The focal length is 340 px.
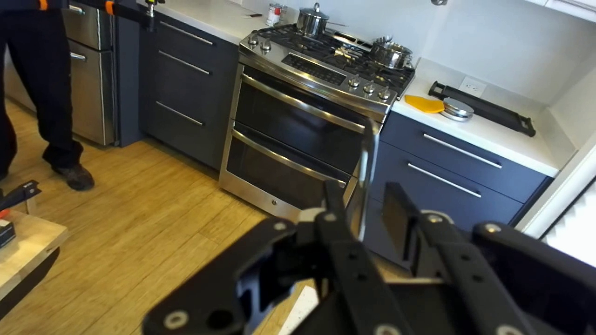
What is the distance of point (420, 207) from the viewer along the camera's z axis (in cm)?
163.8

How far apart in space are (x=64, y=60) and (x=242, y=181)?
1.058 meters

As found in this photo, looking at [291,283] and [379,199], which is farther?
[379,199]

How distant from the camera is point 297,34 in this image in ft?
6.461

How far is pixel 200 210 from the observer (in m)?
1.966

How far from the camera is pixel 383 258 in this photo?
1910 millimetres

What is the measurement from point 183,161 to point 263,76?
0.969 m

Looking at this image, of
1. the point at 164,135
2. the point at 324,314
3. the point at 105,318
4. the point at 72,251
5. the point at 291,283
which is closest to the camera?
the point at 324,314

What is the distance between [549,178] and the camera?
132.1 centimetres

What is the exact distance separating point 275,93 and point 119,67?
99.6cm

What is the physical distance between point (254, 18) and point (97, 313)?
176.6cm

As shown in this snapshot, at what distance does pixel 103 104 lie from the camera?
6.707 feet

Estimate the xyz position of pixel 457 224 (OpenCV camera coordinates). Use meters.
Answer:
(0.725, 0.263, 1.584)

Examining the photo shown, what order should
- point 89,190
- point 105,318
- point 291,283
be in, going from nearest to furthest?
point 291,283 → point 105,318 → point 89,190

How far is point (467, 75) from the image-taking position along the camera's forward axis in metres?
1.952

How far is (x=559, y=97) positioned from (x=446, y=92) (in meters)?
0.566

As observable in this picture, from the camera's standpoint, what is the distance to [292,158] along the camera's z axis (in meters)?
1.815

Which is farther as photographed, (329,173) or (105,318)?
(329,173)

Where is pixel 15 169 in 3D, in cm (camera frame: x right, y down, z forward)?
(-154.8, 0.4, 185.3)

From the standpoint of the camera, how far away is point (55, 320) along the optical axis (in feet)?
4.192

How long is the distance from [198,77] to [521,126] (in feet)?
5.509

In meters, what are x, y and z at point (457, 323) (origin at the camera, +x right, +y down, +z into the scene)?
(0.038, 0.037, 0.083)

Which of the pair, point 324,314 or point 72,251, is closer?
point 324,314
